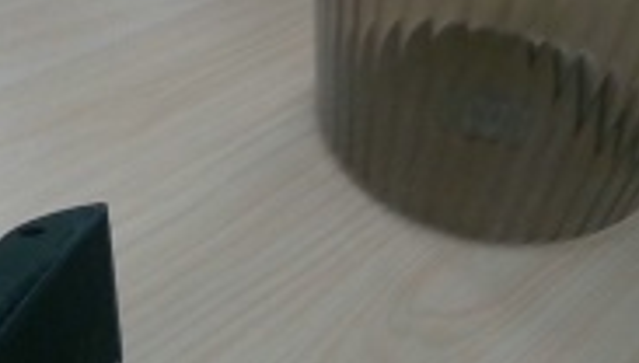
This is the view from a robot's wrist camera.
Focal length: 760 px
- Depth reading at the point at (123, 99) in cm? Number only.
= 37.0
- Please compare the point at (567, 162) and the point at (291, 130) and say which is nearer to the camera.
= point at (567, 162)
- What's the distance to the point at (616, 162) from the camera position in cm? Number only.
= 28.6
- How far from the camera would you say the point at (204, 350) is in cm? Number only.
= 27.6
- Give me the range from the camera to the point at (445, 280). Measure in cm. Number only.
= 30.5
